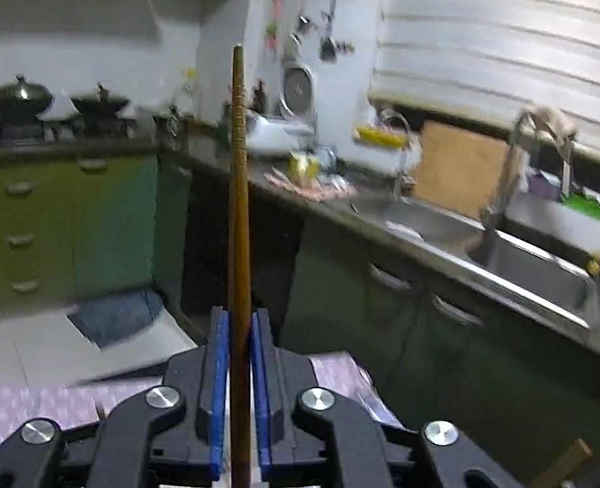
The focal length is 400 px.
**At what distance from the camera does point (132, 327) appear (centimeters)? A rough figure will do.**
Estimated at 165 cm.

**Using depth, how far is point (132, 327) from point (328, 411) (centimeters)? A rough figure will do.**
177 cm

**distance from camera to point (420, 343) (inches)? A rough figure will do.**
It's 35 in away.

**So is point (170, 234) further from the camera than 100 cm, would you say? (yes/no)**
yes

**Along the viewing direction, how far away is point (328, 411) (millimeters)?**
Maybe 78 mm.

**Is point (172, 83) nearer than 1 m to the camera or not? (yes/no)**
no

